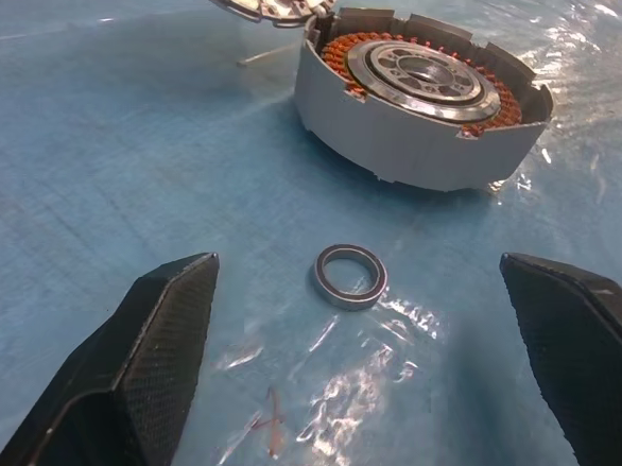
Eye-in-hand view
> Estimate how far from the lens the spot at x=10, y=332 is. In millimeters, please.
Approximately 93 mm
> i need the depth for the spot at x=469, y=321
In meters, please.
Approximately 0.119 m
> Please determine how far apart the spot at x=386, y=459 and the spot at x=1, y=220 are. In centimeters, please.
Approximately 11.6 cm
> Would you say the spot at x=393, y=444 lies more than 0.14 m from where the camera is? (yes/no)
No
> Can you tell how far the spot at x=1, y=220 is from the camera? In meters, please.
Approximately 0.112 m
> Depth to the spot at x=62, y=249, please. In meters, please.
Approximately 0.109 m
